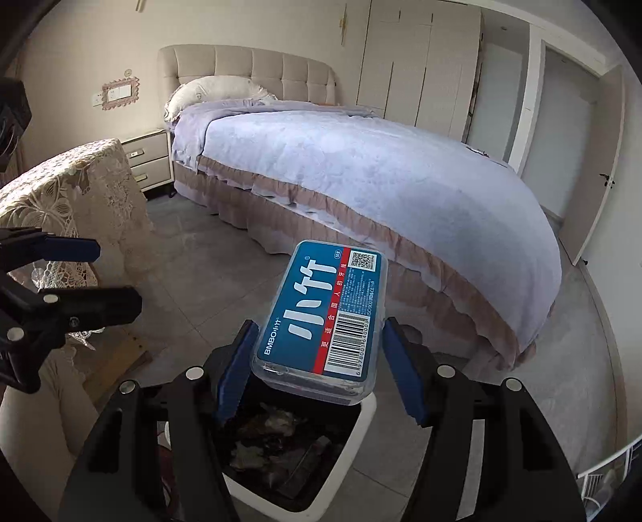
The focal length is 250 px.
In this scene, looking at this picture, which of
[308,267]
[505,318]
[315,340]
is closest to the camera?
[315,340]

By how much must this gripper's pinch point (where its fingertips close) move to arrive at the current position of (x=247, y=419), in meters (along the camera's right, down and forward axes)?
(-0.152, 0.285, 0.296)

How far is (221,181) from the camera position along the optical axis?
967mm

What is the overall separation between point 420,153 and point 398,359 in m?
0.637

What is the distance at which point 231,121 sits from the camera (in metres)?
0.845

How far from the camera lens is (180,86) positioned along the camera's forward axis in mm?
1072

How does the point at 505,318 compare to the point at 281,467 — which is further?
the point at 505,318

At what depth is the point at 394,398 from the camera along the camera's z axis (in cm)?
54.8

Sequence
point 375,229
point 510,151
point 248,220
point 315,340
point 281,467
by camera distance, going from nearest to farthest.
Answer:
point 315,340 → point 281,467 → point 375,229 → point 248,220 → point 510,151

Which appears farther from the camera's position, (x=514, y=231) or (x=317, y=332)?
(x=514, y=231)

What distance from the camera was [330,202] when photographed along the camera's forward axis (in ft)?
2.144

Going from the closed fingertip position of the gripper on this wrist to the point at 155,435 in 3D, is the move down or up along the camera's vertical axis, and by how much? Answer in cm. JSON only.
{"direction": "down", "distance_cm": 2.0}

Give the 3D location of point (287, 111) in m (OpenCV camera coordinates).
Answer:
(-0.184, -0.851, 1.179)

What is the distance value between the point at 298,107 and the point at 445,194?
1.428 metres

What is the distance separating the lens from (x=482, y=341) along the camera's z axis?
1.638ft

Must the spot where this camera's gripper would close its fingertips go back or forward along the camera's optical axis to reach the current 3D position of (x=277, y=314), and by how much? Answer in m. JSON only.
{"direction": "back", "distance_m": 0.020}

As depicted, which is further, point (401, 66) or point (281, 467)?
point (401, 66)

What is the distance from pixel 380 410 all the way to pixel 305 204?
0.602 metres

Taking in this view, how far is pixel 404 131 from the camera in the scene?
1096mm

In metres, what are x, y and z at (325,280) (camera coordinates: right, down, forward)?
(0.003, 0.008, 0.121)

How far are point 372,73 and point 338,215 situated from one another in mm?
3062

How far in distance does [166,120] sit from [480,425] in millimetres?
1975

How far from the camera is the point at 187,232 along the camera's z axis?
1.036 metres

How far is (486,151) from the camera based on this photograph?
2.727 m

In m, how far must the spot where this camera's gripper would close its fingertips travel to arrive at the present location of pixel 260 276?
0.759

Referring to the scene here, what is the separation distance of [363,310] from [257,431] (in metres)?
0.469

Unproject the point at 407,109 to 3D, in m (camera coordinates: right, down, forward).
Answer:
(1.076, -1.912, 2.486)
